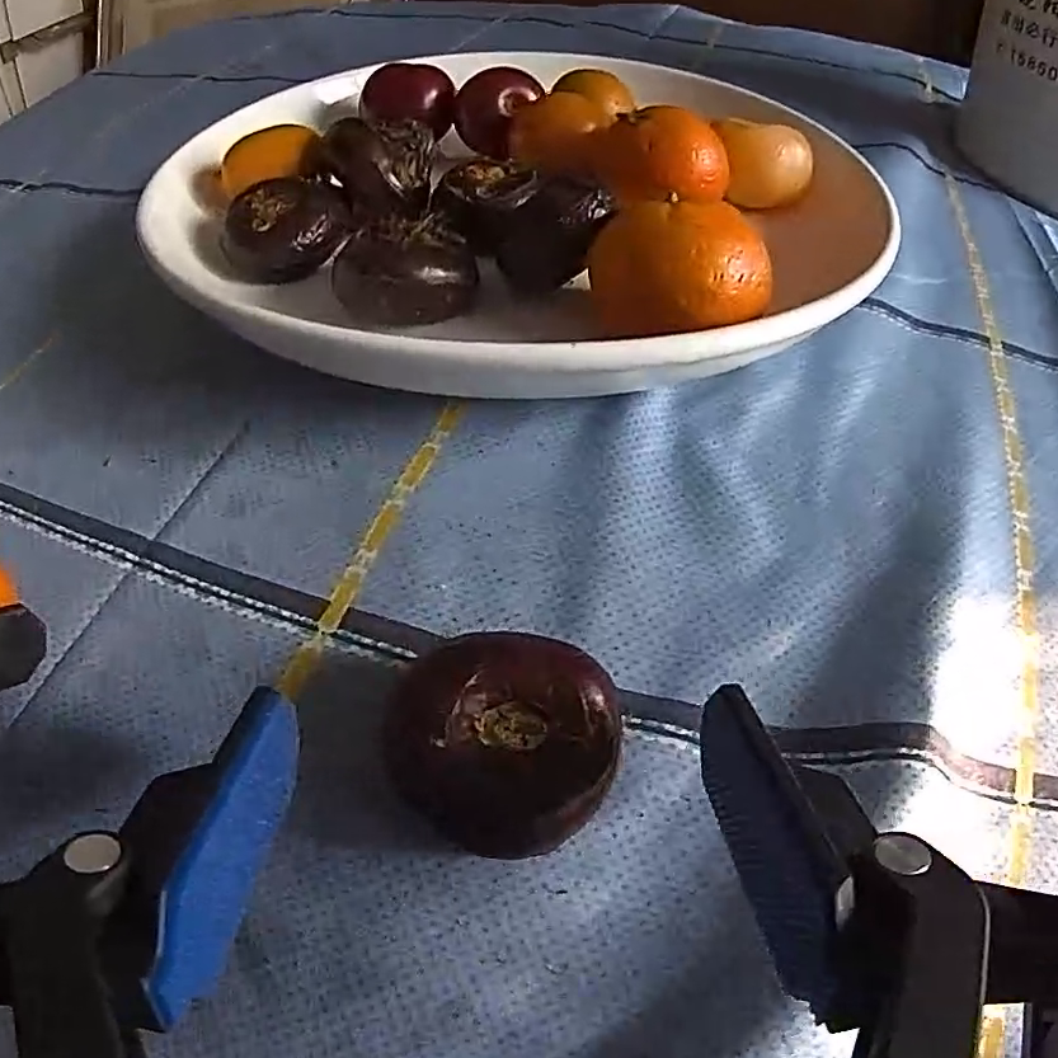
In terms of distance from the viewer, the plate seen at (838, 240) is, compared with the dark round fruit seen at (499, 727), farther.
Looking at the image, the dark round fruit seen at (499, 727) is positioned relative to the plate seen at (838, 240) in this vertical direction: down.
For the dark round fruit seen at (499, 727) to get to the plate seen at (838, 240), it must be dragged across the image to the right.
